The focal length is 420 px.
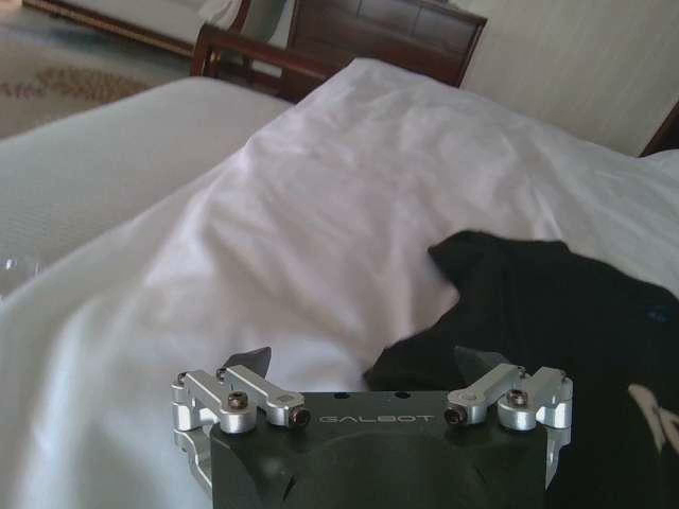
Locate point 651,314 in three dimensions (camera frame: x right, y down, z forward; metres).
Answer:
(0.299, 0.052, 0.400)

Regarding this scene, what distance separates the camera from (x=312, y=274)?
0.313m

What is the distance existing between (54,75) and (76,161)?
2.055 m

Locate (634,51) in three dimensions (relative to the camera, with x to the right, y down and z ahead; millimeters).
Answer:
(2017, -1436, 2858)

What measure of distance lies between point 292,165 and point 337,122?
266 mm

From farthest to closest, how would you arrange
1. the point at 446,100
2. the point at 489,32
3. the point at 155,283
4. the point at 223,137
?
the point at 489,32 > the point at 446,100 > the point at 223,137 > the point at 155,283

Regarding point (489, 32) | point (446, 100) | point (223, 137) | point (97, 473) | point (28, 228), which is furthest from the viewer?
point (489, 32)

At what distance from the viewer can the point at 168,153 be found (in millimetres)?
812

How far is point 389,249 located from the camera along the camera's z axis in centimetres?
37.6

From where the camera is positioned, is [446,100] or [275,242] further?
[446,100]

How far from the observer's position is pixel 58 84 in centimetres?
214.6

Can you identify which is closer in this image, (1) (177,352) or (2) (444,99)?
(1) (177,352)

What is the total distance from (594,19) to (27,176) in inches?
134.88

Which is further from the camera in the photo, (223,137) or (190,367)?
(223,137)

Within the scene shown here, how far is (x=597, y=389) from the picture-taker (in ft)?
0.900

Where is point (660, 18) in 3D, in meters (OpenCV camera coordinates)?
(2.103, -1.595, 2.752)

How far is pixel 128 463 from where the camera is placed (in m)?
0.163

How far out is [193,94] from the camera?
115.3 cm

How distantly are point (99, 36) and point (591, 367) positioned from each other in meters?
3.815

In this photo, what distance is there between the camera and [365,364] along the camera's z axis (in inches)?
9.96

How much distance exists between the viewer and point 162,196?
2.218 ft

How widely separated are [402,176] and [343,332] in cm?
31.6

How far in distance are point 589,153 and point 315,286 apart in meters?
1.033
